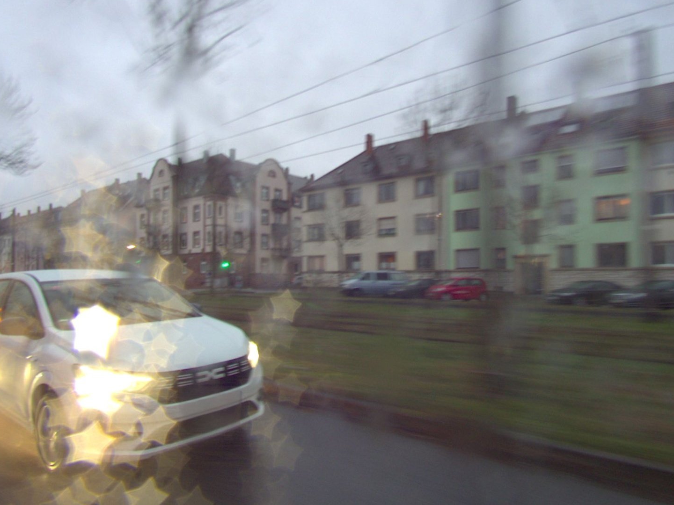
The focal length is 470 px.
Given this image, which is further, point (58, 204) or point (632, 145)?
point (58, 204)

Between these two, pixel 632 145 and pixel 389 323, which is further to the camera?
pixel 632 145

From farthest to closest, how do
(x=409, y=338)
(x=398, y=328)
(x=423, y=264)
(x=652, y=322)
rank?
(x=423, y=264)
(x=652, y=322)
(x=398, y=328)
(x=409, y=338)

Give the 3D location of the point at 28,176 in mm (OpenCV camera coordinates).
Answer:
(-11809, -2851, 17130)

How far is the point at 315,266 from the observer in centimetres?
4832

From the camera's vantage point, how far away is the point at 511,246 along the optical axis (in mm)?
36419

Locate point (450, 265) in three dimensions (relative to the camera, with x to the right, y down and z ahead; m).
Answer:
(9.27, 1.06, 39.23)

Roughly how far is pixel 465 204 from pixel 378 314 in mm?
25291

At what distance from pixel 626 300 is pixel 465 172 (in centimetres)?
1905

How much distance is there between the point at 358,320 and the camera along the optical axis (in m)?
13.2

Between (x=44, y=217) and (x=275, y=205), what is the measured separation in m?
30.8

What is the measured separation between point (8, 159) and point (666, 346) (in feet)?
68.5

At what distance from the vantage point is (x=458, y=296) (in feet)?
91.5

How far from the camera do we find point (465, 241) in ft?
126

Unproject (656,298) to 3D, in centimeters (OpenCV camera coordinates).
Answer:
(904, 127, 1392)

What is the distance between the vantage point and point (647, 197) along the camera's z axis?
14.1 metres

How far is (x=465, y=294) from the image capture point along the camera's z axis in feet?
92.0

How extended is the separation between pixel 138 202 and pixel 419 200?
53.1 metres

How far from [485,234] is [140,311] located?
35.6 meters

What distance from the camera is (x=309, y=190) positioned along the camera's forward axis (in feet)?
158

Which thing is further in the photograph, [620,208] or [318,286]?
[318,286]

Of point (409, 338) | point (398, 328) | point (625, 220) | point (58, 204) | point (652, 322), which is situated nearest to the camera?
point (409, 338)

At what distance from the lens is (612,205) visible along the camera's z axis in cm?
3307
